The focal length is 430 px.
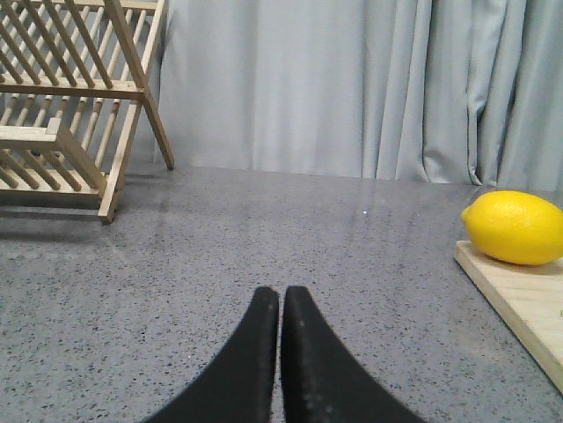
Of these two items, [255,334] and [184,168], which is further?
[184,168]

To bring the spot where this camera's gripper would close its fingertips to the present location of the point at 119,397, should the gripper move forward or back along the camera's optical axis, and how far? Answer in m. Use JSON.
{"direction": "forward", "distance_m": 0.124}

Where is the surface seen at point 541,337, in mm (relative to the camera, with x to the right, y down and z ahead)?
(169, 93, 285)

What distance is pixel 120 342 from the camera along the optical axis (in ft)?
0.943

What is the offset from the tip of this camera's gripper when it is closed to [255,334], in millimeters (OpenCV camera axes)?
(-5, -5, -30)

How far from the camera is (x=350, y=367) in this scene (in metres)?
0.078

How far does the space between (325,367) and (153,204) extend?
0.518 metres

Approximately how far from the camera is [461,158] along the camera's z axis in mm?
753

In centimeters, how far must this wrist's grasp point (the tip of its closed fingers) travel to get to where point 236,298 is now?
24.0

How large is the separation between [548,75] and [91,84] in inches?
27.60

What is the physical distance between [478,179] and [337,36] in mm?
348

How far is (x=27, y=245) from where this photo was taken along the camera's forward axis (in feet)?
1.394

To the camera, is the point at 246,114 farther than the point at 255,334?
Yes

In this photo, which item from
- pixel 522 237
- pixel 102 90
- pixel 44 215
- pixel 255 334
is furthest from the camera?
pixel 102 90

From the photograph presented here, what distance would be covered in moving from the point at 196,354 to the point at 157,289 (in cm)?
9.4

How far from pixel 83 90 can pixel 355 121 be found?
1.422 feet

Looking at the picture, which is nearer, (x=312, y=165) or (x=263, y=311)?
(x=263, y=311)

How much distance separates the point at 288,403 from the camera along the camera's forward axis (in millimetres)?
96

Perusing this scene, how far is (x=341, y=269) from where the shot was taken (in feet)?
1.341

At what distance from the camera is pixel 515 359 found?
11.39 inches

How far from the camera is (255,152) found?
31.66 inches

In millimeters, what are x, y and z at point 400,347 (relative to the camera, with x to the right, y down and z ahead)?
(80, 104, 295)

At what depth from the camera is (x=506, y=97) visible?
2.342 feet

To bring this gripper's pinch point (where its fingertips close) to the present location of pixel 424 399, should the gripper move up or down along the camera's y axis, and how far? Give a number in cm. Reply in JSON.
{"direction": "down", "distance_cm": 8.4}

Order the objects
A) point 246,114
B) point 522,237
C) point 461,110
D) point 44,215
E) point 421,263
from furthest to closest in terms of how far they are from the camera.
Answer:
point 246,114 > point 461,110 > point 44,215 > point 421,263 > point 522,237

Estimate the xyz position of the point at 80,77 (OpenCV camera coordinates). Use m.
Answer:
(-0.283, -0.162, 0.615)
